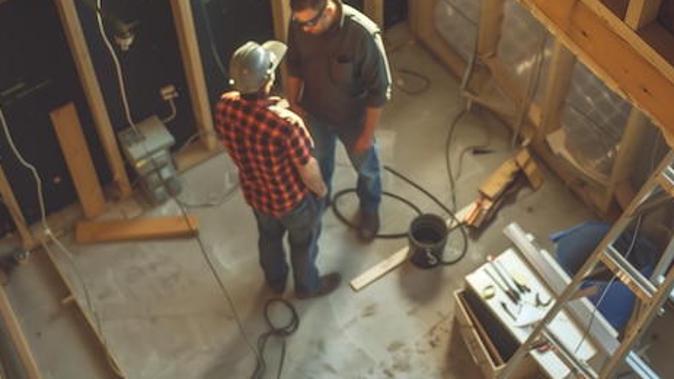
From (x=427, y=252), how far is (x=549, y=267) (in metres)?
0.72

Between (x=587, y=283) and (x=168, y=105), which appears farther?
(x=168, y=105)

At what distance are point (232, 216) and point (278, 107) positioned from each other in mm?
1438

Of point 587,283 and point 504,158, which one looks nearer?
point 587,283

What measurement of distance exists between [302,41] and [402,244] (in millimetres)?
1345

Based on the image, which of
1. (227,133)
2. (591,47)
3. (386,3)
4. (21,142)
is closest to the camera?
(591,47)

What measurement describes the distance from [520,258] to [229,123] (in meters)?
1.57

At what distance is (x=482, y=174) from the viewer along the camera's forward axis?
204 inches

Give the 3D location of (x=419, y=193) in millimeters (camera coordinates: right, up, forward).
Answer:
(475, -21, 5137)

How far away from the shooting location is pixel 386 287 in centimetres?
476

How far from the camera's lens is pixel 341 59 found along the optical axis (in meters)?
4.16

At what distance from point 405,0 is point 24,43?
2.50 m

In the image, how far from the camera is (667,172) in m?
3.11

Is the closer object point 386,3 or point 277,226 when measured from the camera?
point 277,226

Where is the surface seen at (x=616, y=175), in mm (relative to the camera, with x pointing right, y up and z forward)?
(1450, 72, 4622)

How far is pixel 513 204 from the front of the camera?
5.05 meters

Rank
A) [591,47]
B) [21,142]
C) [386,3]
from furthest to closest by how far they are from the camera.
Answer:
[386,3] > [21,142] > [591,47]

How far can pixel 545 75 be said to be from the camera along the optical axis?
4902 millimetres

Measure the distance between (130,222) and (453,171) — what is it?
6.07 feet

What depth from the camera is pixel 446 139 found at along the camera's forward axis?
17.6 feet

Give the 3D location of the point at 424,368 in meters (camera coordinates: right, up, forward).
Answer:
(0.44, -0.89, 4.48)

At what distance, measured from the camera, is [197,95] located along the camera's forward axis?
198 inches

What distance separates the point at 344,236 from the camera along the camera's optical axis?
16.4 ft
